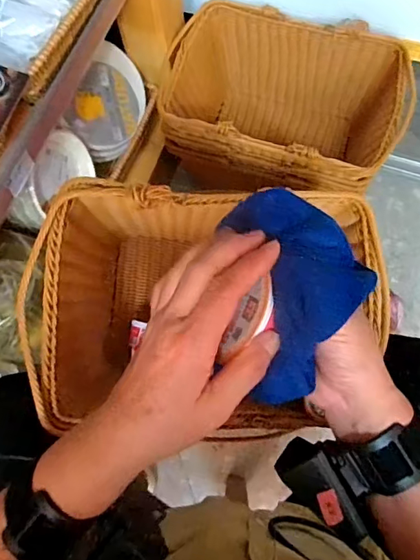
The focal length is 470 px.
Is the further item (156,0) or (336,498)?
(156,0)

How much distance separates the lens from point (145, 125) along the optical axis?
1.074 m

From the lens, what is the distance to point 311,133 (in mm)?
1201

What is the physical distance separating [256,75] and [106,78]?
1.260 feet

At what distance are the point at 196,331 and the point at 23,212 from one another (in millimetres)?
722

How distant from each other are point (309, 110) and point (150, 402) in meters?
1.100

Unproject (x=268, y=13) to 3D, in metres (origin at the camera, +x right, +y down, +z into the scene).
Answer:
(0.130, -0.591, 1.004)

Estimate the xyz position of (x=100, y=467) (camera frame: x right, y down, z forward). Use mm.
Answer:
(-62, 105, 280)

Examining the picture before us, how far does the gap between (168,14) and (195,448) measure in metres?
0.911

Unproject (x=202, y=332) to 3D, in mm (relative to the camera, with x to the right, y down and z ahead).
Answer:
(-4, 28, 270)

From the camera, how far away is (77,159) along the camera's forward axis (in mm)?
1004

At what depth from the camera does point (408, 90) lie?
0.903 metres

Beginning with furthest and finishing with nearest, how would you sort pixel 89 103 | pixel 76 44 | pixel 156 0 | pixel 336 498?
pixel 89 103 > pixel 156 0 > pixel 76 44 > pixel 336 498

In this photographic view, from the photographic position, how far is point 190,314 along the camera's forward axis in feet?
0.916

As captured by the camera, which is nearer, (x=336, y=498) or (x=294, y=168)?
(x=336, y=498)

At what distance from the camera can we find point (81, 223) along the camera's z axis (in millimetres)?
713

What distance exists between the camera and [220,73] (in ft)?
3.794

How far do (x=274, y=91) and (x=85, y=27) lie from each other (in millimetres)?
599

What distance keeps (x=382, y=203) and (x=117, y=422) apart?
1.109 m

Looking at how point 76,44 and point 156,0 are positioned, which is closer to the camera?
point 76,44

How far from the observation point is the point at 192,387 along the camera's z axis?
27.2 centimetres

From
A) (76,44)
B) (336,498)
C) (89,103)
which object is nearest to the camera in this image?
(336,498)

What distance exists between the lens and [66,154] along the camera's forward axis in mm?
988
